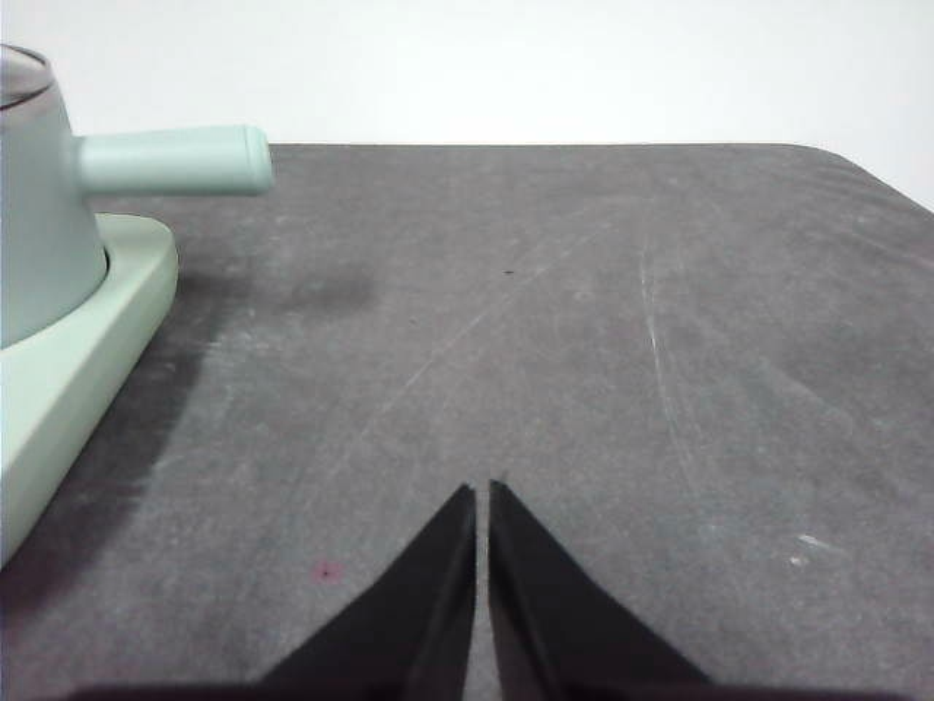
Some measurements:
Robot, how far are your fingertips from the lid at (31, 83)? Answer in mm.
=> 269
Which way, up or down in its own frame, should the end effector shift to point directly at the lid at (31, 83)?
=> up
